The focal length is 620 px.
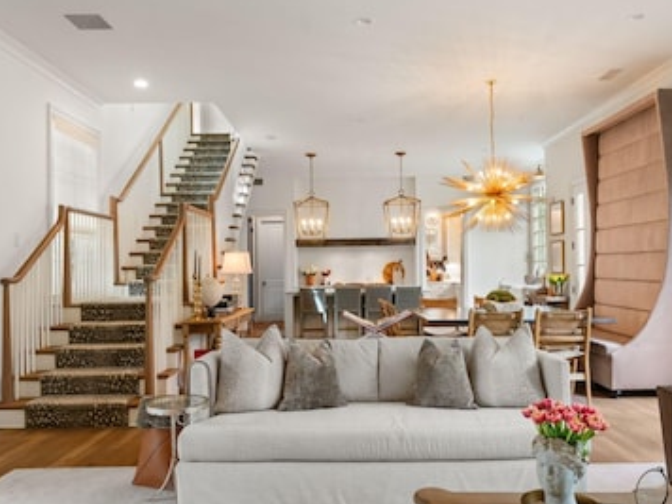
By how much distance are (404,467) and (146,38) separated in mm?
4205

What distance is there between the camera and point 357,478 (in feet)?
10.4

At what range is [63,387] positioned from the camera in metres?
5.40

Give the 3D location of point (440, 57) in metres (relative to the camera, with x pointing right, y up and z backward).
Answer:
(0.99, 1.82, -5.86)

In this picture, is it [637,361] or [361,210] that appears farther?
[361,210]

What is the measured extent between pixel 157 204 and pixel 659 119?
248 inches

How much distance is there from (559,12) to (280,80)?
290cm

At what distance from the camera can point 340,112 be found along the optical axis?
7.93 meters

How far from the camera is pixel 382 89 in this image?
22.6 feet

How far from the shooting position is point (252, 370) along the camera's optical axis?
359cm

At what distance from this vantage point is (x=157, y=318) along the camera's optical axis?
5.53 metres

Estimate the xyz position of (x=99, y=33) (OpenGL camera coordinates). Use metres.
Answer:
(-1.99, 1.83, -5.30)

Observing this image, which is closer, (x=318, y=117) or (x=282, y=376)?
(x=282, y=376)

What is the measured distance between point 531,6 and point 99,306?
478 centimetres

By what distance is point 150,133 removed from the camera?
369 inches

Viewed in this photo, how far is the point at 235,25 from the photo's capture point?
510cm

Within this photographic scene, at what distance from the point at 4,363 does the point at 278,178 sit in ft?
26.5

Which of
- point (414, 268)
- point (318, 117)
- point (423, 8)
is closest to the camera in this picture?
point (423, 8)

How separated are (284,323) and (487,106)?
6.75 meters

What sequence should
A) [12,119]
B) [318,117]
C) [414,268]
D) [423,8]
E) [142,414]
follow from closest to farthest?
1. [142,414]
2. [423,8]
3. [12,119]
4. [318,117]
5. [414,268]

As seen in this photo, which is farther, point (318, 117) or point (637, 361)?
point (318, 117)

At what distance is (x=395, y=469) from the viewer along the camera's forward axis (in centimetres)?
318

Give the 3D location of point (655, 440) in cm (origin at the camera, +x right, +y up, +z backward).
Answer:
(236, -140, -449)
